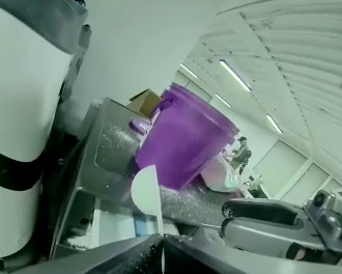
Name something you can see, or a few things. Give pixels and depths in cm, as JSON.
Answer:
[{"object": "bucket", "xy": [182, 148], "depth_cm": 25.7}, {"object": "white scoop", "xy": [146, 191], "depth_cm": 13.4}]

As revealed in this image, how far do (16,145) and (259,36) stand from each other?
302.1 cm

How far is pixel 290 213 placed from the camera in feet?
0.501

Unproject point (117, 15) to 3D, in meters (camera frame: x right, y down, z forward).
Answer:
(-0.409, -1.000, 1.084)

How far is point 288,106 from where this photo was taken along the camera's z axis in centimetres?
332.1

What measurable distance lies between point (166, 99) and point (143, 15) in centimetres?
132.9

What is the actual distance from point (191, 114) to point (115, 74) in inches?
51.16

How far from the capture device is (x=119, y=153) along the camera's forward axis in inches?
11.31

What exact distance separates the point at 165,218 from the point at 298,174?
610.1 centimetres

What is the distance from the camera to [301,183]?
4270 mm

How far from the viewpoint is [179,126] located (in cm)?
25.0

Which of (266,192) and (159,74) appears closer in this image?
(159,74)

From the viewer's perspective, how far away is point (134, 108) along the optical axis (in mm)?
1020

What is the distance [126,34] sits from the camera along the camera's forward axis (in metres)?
1.186

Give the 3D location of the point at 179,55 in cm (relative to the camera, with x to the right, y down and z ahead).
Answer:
(9.2, -80.2, 148.3)

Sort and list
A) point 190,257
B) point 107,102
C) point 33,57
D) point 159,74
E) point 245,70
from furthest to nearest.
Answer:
point 245,70 → point 159,74 → point 107,102 → point 33,57 → point 190,257

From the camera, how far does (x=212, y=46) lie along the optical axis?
343.9 cm

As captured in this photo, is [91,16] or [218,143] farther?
[91,16]
